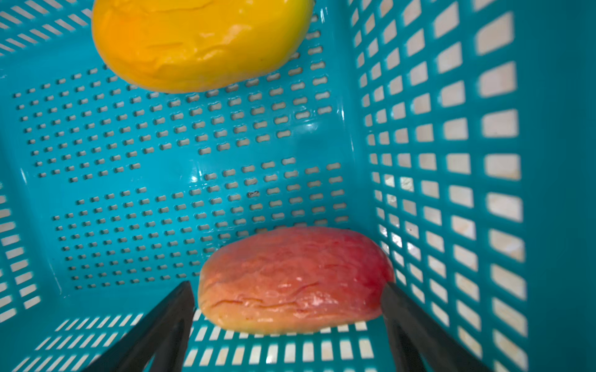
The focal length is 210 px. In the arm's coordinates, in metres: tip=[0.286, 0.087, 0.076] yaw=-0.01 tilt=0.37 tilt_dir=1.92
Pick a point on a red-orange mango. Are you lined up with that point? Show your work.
Red-orange mango: pixel (293, 276)
Where the gripper would land: (295, 283)
Error right in the picture ≈ -0.001 m
Error up in the picture ≈ 0.001 m
Picture right, in the arm's axes = (cos(yaw), sin(yaw)) = (cos(-0.01), sin(-0.01)) = (1.000, -0.010)
Picture up, in the arm's axes = (-sin(yaw), cos(yaw)) = (0.010, 1.000)
Move = error right * picture right + error up * picture up = -0.001 * (1.000, -0.010) + 0.001 * (0.010, 1.000) = (-0.001, 0.001) m
Target = tip + move = (0.286, 0.087) + (-0.001, 0.001) = (0.285, 0.088) m
Length of the move = sqrt((-0.001)^2 + 0.001^2) = 0.001 m
Lined up (within 0.02 m)? 0.001 < 0.02, so yes
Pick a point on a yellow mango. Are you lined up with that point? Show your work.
Yellow mango: pixel (199, 42)
Where the gripper would land: (295, 283)
Error right in the picture ≈ -0.044 m
Error up in the picture ≈ 0.108 m
Picture right, in the arm's axes = (cos(yaw), sin(yaw)) = (cos(-0.01), sin(-0.01)) = (1.000, -0.010)
Picture up, in the arm's axes = (-sin(yaw), cos(yaw)) = (0.010, 1.000)
Move = error right * picture right + error up * picture up = -0.044 * (1.000, -0.010) + 0.108 * (0.010, 1.000) = (-0.043, 0.108) m
Target = tip + move = (0.286, 0.087) + (-0.043, 0.108) = (0.243, 0.195) m
Length of the move = sqrt((-0.043)^2 + 0.108^2) = 0.116 m
Lined up (within 0.02 m)? 0.116 >= 0.02, so no
